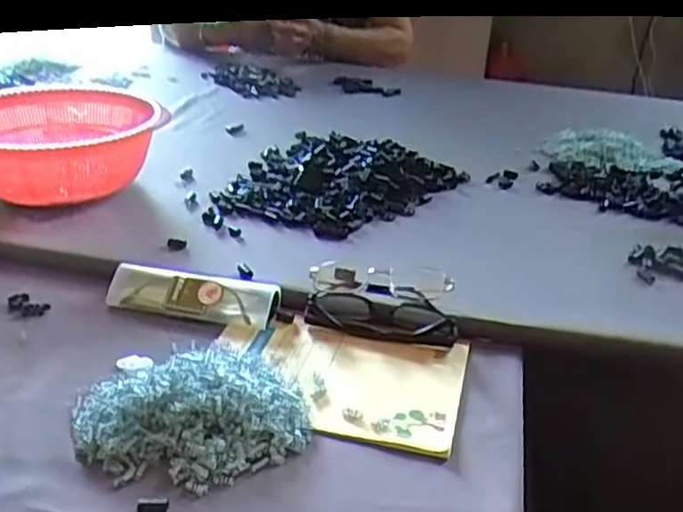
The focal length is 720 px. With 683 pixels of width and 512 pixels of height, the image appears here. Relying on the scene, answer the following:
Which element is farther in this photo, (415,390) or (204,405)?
(415,390)

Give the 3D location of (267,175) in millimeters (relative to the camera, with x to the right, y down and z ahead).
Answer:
(-92, -100, 889)

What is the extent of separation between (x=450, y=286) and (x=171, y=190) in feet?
1.310

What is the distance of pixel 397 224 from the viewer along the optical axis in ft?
2.706

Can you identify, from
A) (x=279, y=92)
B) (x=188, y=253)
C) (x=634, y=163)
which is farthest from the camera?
(x=279, y=92)

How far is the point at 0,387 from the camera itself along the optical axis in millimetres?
555

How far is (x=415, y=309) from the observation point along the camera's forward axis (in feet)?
2.081

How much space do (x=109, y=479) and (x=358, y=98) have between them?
3.139 ft

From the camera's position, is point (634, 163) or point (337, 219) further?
point (634, 163)

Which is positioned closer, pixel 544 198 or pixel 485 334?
pixel 485 334

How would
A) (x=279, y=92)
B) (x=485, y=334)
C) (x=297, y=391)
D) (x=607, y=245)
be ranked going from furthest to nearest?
(x=279, y=92) → (x=607, y=245) → (x=485, y=334) → (x=297, y=391)

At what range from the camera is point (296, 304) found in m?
0.657

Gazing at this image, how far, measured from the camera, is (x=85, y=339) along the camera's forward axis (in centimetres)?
61.6

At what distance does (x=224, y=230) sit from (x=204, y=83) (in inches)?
24.91

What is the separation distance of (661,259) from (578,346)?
198 mm

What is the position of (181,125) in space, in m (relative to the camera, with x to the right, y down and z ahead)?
(-0.255, -0.208, 1.142)

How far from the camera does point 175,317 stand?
64.3 centimetres

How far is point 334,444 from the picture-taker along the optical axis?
0.514 m

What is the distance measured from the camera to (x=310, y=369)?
22.95 inches

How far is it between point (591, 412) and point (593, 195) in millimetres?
341

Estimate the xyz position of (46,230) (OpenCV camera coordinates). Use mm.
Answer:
(-323, -28, 789)

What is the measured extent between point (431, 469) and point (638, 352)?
0.225 metres

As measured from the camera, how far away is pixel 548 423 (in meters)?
0.667
